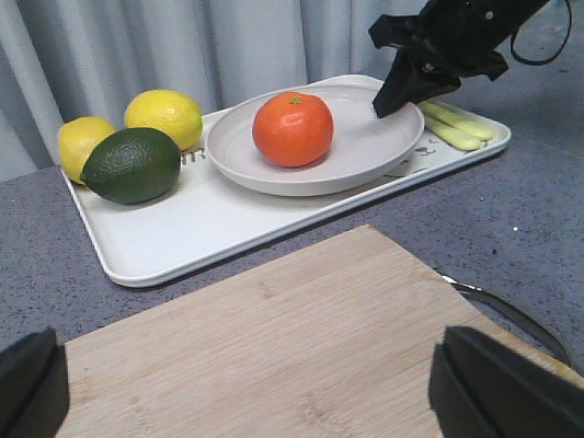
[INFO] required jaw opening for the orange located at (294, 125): 3in
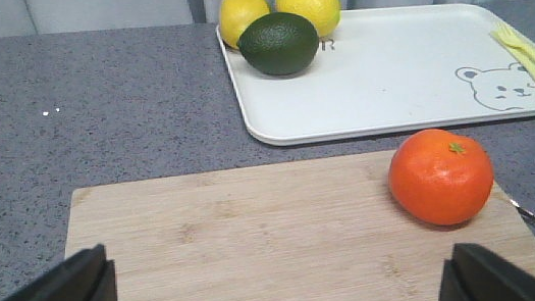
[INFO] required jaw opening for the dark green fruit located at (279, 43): 3in
